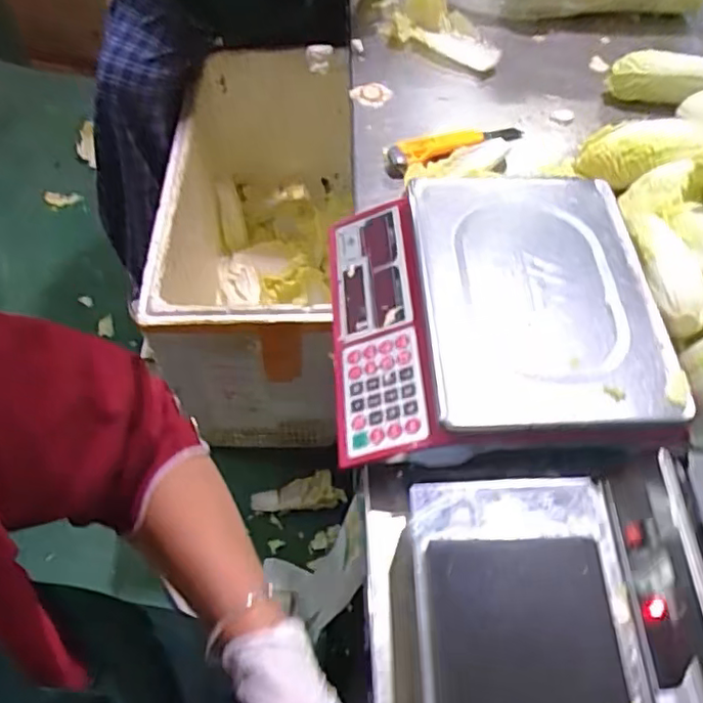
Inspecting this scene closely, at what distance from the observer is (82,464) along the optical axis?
32.1 centimetres

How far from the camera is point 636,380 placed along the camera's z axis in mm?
555

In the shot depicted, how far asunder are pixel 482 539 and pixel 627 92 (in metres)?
0.729

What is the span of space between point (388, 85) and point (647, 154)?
0.401 meters

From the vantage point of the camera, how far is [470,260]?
0.618 m

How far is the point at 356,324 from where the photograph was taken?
2.146ft

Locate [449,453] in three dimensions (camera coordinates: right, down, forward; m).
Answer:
(0.090, 0.094, 0.587)

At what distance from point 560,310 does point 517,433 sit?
0.128 m

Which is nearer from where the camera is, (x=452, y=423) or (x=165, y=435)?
(x=165, y=435)

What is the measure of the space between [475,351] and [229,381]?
568 mm

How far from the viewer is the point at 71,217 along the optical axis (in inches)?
76.64

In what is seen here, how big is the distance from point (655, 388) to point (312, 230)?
0.921 meters

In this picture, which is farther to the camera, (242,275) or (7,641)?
(242,275)

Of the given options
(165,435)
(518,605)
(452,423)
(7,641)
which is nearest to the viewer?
(7,641)

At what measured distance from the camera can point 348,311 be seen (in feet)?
2.198

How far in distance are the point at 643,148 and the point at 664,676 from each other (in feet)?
1.996

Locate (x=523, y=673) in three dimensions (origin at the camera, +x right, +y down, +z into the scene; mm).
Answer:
(119, 223, 442)

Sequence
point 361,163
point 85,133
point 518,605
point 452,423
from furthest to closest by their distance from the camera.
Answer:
point 85,133, point 361,163, point 452,423, point 518,605

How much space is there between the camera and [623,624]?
0.448m

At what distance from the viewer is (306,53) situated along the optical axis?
1.271 m

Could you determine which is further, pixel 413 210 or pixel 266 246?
pixel 266 246

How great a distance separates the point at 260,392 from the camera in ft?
3.516

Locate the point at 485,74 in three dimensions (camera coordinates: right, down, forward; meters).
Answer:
(0.203, -0.419, 0.972)
